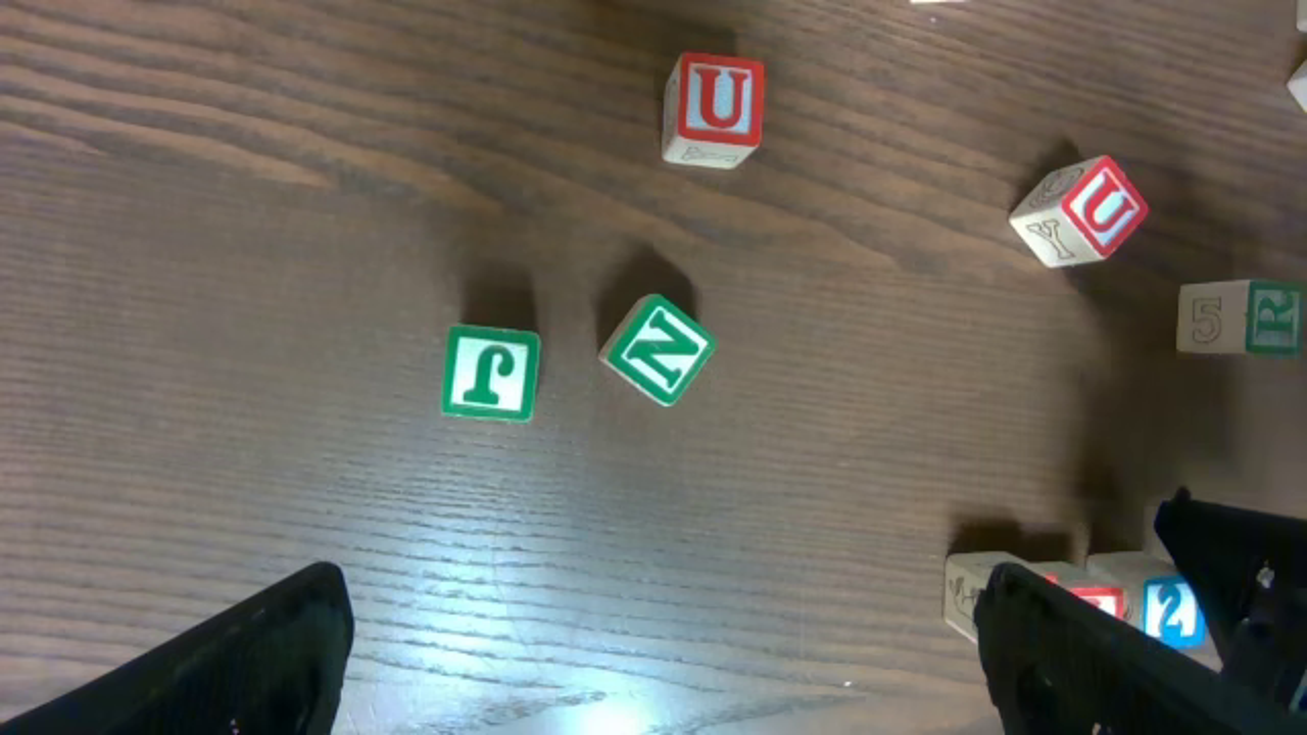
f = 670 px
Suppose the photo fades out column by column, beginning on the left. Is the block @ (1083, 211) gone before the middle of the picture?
no
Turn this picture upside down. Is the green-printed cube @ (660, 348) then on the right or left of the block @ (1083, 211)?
right
